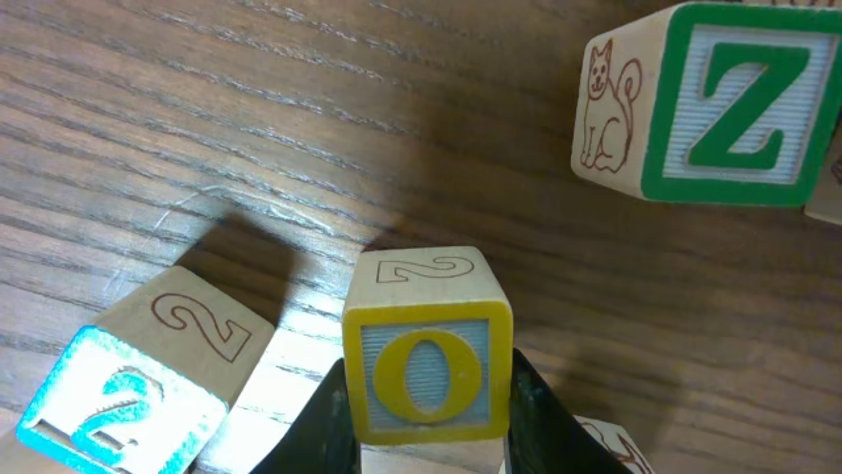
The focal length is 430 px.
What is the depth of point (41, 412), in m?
0.079
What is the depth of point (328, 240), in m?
0.103
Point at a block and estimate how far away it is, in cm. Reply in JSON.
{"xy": [428, 311], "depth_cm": 7.6}
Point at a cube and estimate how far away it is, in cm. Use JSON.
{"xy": [712, 91], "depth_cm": 6.6}
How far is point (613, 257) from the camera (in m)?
0.107
